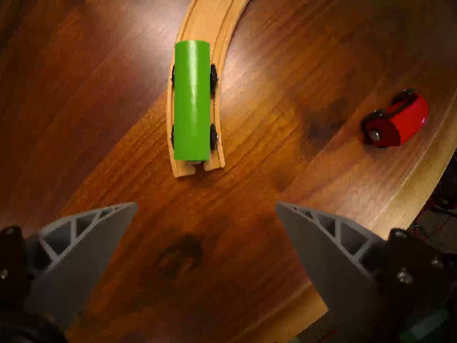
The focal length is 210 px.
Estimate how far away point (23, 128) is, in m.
0.166
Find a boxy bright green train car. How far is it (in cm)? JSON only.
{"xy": [193, 72], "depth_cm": 11.8}
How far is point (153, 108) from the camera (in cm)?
16.5
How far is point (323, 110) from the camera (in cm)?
16.4
